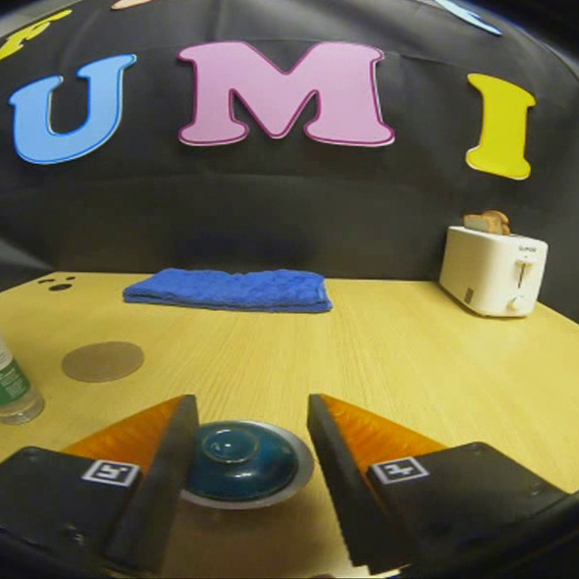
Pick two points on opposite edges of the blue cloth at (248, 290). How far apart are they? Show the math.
Real size ~ 34.6 cm
Endpoints: (127, 287), (325, 292)
Apparent size = sqrt((325 - 127)**2 + (292 - 287)**2) = 198 px
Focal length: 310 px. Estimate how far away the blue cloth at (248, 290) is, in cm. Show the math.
Distance = focal length * real size / apparent size = 310 * 34.6 / 198 = 54.2 cm
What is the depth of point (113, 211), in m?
0.610
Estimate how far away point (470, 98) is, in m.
0.395
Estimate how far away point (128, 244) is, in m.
0.650
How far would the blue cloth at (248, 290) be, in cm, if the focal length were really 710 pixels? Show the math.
Distance = focal length * real size / apparent size = 710 * 34.6 / 198 = 124.1 cm
